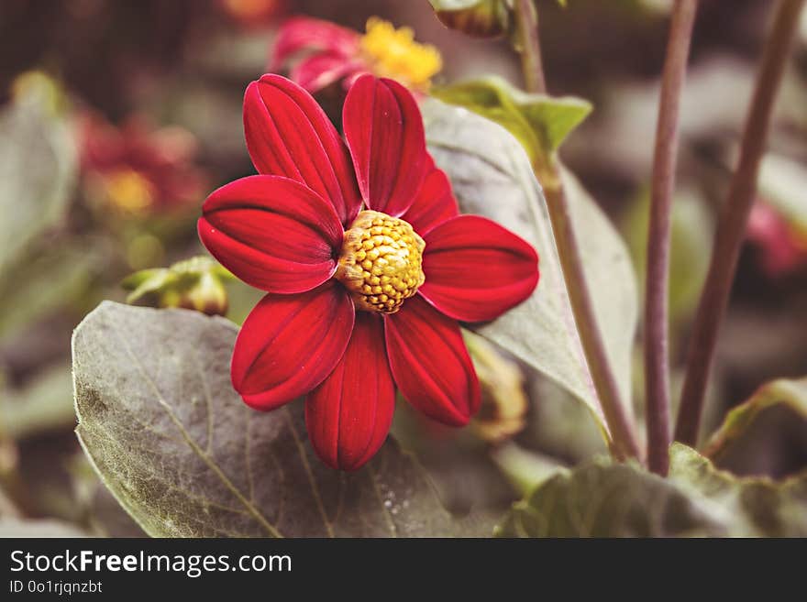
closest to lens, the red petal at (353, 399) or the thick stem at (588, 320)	red petal
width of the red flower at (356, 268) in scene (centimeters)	7.4
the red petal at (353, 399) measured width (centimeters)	1.6
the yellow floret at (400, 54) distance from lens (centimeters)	35.9
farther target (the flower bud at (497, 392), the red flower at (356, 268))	flower bud
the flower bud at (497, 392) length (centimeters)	2.9
